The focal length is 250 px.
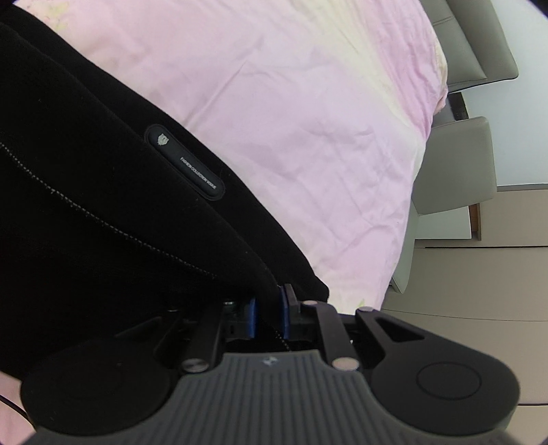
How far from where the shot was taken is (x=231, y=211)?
189 millimetres

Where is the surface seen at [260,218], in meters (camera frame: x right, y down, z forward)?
(-0.008, -0.009, 0.206)

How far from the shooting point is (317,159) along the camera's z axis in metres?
0.258

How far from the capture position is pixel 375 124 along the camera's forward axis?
0.324 m

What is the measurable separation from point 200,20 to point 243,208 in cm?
18.8

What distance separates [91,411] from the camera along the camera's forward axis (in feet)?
0.111

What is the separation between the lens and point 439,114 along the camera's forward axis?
816mm

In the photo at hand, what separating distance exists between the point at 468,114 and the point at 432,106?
0.631m

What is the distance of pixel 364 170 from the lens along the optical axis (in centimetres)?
31.2

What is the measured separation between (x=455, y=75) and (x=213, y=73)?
1082mm

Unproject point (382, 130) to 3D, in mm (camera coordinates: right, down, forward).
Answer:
(167, -148, 339)

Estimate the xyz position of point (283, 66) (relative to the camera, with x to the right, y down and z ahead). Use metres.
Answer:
(0.013, -0.170, 0.231)

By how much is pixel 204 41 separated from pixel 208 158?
0.119 m

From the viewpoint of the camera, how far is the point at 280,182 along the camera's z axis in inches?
9.13

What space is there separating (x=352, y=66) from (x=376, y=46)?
0.201 metres

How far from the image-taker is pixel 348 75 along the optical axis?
0.305m

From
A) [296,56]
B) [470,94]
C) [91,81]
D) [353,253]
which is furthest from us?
[470,94]

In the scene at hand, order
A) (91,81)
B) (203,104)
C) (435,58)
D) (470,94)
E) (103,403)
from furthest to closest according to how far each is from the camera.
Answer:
(470,94) > (435,58) > (203,104) > (91,81) > (103,403)

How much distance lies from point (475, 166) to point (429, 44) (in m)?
0.502

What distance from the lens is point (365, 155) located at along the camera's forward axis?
310 mm

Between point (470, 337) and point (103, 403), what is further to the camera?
point (470, 337)

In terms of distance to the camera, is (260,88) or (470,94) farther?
(470,94)

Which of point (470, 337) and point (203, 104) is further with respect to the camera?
point (470, 337)
